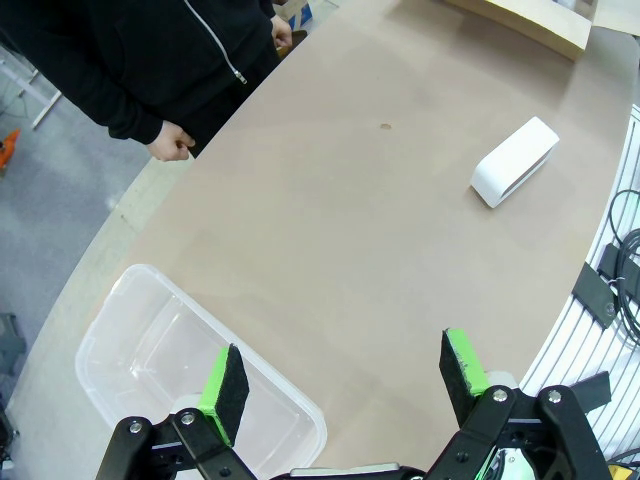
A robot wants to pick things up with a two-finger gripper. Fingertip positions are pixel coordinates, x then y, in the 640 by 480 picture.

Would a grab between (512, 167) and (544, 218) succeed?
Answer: No

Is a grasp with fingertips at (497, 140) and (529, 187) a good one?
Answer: Yes

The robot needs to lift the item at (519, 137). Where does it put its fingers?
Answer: [[494, 139], [538, 182]]

